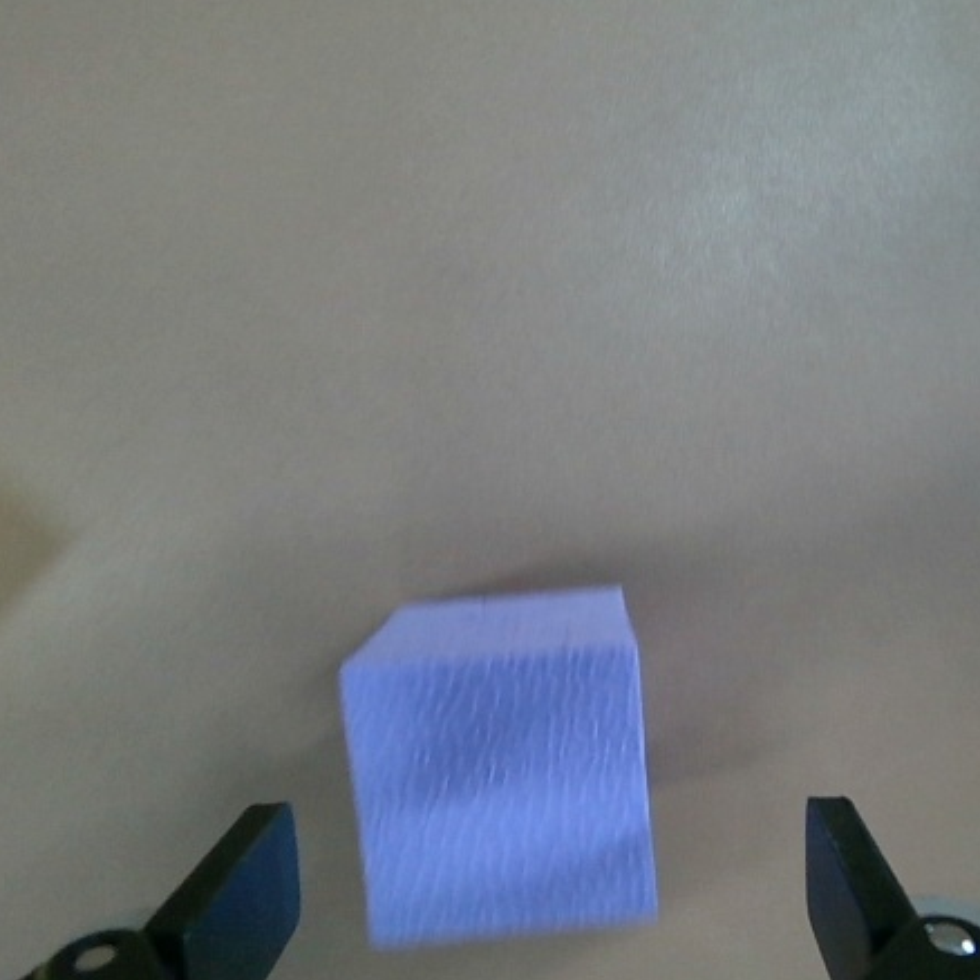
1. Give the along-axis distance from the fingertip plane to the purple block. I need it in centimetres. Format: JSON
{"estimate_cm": 1.1}
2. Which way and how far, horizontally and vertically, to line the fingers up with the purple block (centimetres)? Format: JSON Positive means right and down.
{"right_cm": -1.2, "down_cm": -1.7}
